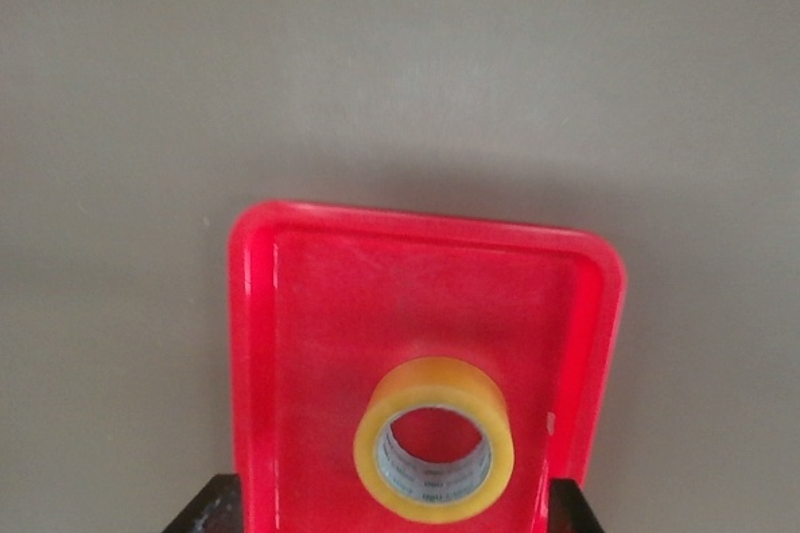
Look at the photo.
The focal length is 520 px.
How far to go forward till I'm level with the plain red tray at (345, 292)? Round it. Projected onto the approach axis, the distance from the fingertips to the plain red tray comes to 23 centimetres.
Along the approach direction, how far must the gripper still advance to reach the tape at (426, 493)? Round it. The remaining forward travel before the fingers are even with the tape is 21 centimetres.
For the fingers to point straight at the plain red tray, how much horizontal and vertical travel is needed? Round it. For the TCP to aim directly at the plain red tray, the required in-plane correction is 5 centimetres to the left and 4 centimetres up.
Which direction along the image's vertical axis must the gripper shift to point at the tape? In the wrist camera image, pointing straight at the tape requires the gripper to move down.
